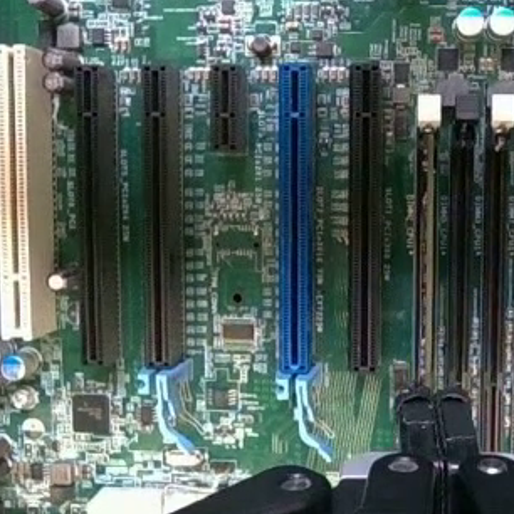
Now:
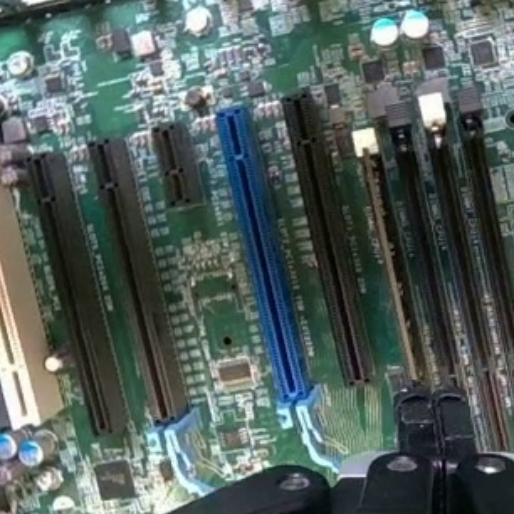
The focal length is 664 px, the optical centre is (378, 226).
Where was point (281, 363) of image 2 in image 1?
[289, 333]
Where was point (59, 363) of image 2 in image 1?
[63, 283]
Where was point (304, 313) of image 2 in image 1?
[322, 287]
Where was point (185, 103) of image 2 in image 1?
[250, 48]
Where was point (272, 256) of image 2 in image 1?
[305, 222]
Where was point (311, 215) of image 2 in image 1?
[354, 190]
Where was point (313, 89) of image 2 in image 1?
[382, 64]
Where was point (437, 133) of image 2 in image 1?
[501, 136]
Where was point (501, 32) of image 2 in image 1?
out of view
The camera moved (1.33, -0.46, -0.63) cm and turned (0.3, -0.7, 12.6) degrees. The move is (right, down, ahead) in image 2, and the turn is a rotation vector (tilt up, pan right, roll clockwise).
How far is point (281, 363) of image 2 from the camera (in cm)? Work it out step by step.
In image 1: (289, 333)
Lens distortion: small
With the camera's turn undone = (289, 333) rotated by (-0.3, 0.7, -12.6) degrees = (323, 352)
Shift in x = 323 − 281 = 42 px
Pixels from centre = 323 − 378 = -55 px
Depth = (focal length × move right − pixels from centre × move ahead) / shift = (664 × 1.33 − (-55) × (-0.63)) / 42 = (883.12 − 34.65) / 42 = 848.47 / 42 = 20.2 cm
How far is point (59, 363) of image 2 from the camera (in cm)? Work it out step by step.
In image 1: (63, 283)
Lens distortion: small
With the camera's turn undone = (63, 283) rotated by (-0.3, 0.7, -12.6) degrees = (93, 352)
Shift in x = 93 − 59 = 34 px
Pixels from centre = 93 − 378 = -285 px
Depth = (focal length × move right − pixels from centre × move ahead) / shift = (664 × 1.33 − (-285) × (-0.63)) / 34 = (883.12 − 179.55) / 34 = 703.57 / 34 = 20.7 cm
